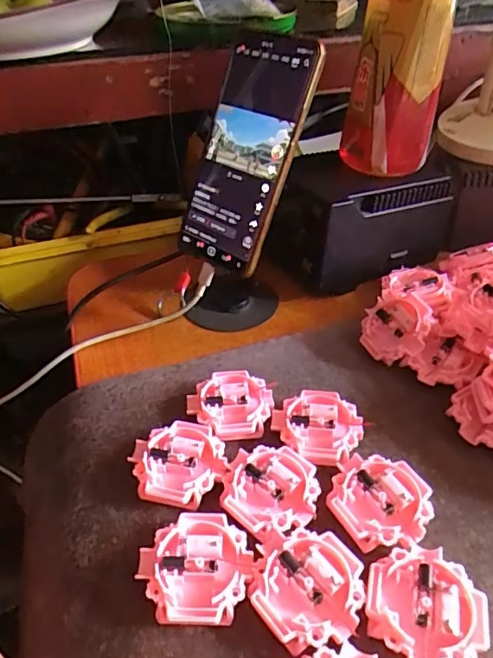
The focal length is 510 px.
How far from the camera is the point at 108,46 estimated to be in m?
0.43

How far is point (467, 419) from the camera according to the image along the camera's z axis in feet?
1.05

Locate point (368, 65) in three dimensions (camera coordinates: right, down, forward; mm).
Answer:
(99, -212, 410)

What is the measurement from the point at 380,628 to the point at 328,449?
0.324 feet

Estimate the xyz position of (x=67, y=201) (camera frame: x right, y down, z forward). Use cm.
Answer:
(-18.8, -13.3, 53.1)

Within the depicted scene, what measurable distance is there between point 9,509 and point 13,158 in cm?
45.1

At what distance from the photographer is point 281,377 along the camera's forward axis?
0.37m

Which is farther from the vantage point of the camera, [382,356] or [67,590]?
[382,356]

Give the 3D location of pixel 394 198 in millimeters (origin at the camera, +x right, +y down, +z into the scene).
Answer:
(125, -110, 430)

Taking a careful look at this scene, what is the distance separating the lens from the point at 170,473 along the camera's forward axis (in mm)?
295

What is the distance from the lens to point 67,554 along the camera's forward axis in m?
0.27

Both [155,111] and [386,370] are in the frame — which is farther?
[155,111]

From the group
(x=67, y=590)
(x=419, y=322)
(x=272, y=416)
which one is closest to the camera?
(x=67, y=590)

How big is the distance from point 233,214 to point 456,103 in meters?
0.34

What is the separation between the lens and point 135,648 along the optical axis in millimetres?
232

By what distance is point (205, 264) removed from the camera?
1.309ft

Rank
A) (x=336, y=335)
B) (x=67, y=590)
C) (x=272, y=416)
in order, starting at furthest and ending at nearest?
(x=336, y=335)
(x=272, y=416)
(x=67, y=590)

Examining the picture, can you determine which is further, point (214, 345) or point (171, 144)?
point (171, 144)

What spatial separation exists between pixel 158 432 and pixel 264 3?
0.44 metres

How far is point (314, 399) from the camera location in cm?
33.1

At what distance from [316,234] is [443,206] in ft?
0.41

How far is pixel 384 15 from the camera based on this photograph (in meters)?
0.39

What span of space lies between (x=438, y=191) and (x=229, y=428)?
28.8cm
